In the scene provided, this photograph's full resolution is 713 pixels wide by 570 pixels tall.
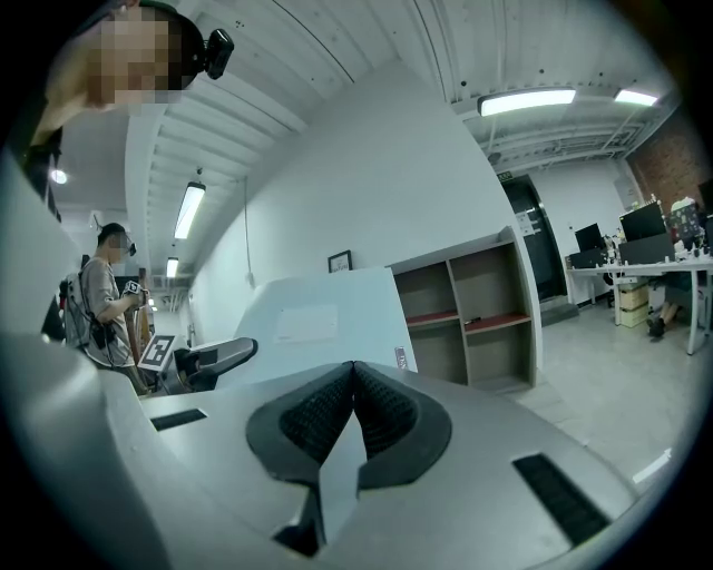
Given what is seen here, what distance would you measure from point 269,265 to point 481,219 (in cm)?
147.0

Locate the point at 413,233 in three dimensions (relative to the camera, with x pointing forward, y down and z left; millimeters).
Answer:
(744, -230, -261)

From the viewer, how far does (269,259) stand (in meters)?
1.325

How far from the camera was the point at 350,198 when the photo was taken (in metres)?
0.912

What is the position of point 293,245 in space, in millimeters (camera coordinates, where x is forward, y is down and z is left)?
(1161, -269, 465)

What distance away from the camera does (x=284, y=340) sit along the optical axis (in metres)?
0.207

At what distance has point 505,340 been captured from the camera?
54.8 centimetres

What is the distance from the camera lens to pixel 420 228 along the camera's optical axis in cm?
72.8

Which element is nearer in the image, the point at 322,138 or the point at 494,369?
the point at 494,369

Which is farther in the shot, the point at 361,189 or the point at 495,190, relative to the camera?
the point at 361,189

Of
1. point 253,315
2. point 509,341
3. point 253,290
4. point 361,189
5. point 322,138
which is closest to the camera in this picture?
point 253,315

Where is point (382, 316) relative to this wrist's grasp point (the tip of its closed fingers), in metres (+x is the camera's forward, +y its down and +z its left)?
(0.104, -0.009, -0.039)

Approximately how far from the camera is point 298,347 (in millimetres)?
197

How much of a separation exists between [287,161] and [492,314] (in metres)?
1.768

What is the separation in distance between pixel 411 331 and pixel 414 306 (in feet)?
0.382

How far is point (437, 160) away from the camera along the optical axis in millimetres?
665

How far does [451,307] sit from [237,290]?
6.590 ft

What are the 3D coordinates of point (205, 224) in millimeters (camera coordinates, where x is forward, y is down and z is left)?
(2115, -953, 2484)

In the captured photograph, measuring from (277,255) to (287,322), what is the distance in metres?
1.194

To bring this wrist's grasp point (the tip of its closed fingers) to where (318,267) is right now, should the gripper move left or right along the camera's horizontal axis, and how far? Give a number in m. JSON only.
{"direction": "left", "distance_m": 0.243}

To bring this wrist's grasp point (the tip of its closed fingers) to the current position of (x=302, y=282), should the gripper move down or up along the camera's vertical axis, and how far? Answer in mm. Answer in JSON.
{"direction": "up", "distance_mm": 54}

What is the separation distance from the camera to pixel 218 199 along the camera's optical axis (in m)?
1.771

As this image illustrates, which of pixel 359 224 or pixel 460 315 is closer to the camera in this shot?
pixel 460 315

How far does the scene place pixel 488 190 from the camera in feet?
1.851

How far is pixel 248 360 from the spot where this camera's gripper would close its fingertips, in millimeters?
164

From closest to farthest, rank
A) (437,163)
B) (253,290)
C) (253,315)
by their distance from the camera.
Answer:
(253,315), (437,163), (253,290)

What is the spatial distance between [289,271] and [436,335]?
40.97 inches
